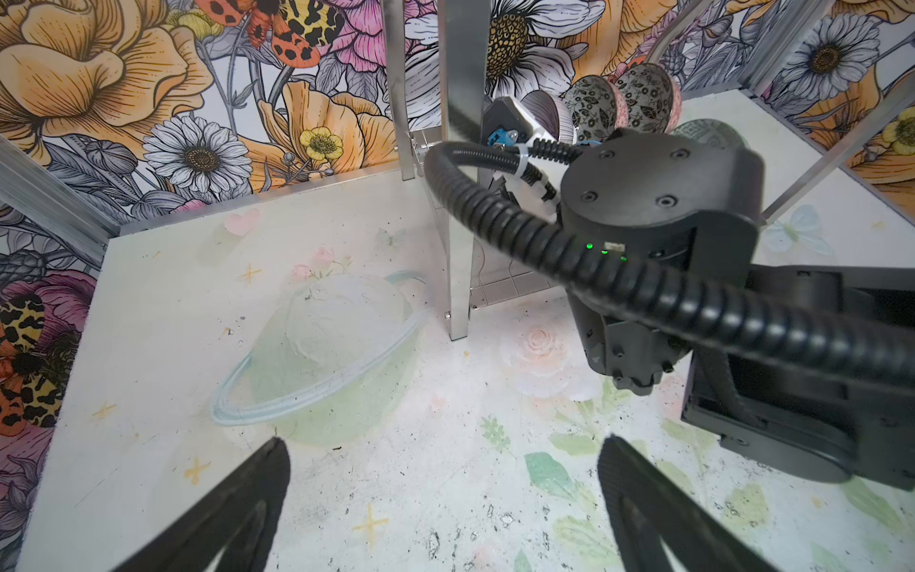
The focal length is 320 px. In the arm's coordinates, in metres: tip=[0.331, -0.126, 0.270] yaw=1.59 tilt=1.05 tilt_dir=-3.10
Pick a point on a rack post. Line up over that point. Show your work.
Rack post: at (458, 247)
Spot straight below the gripper: (452, 490)
Offset right in the picture ≈ 0.009 m
Offset up in the picture ≈ 0.139 m
Picture right, in the arm's axes = (cos(yaw), sin(yaw)) = (cos(1.59), sin(1.59)) = (-0.019, 1.000)
Picture up, in the arm's axes = (-sin(yaw), cos(yaw)) = (-1.000, -0.019)
Move = offset right · picture right + offset up · picture up = 0.009 · (-0.019, 1.000) + 0.139 · (-1.000, -0.019) = (-0.139, 0.006) m
New position = tip + move = (0.331, -0.126) + (-0.139, 0.006) = (0.192, -0.120) m
Length of the move = √((-0.139)² + 0.006²) = 0.139 m
Lined up to begin with (within 0.02 m)? 0.139 ≥ 0.02, so no
